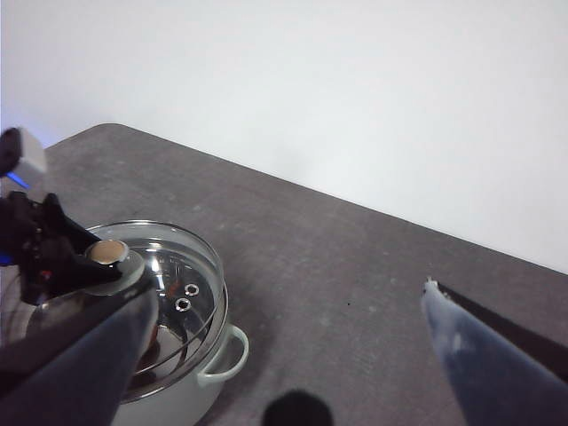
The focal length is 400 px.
gripper pushed 100 millimetres where it points... still short of the shiny steel pot bowl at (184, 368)?
Answer: yep
To line the hand up with the shiny steel pot bowl, how far left or right, and how far up or down?
Answer: Roughly 108 millimetres left and 226 millimetres down.
